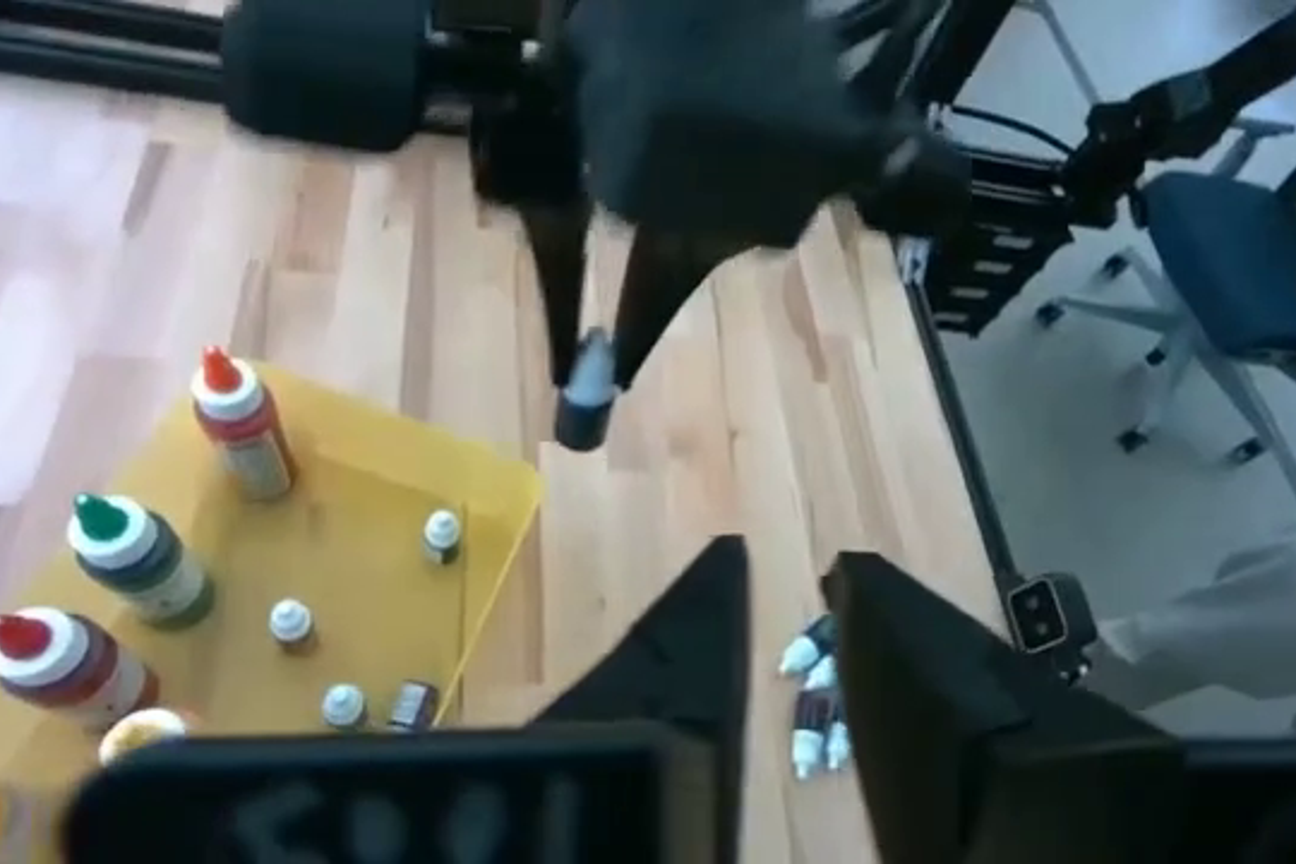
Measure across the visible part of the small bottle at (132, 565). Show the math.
Actual span: about 3.6 cm
Edges: (112, 591), (166, 524)
Span in pixels = sqrt((166 - 112)^2 + (591 - 524)^2) = 86 px
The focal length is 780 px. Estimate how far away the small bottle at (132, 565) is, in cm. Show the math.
Depth = focal length * actual span / span in pixels = 780 * 3.6 / 86 = 32.7 cm
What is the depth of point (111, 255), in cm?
48.4
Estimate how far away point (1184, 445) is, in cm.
198.2
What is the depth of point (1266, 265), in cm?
170.4
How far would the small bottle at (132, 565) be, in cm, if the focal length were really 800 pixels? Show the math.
Depth = focal length * actual span / span in pixels = 800 * 3.6 / 86 = 33.5 cm
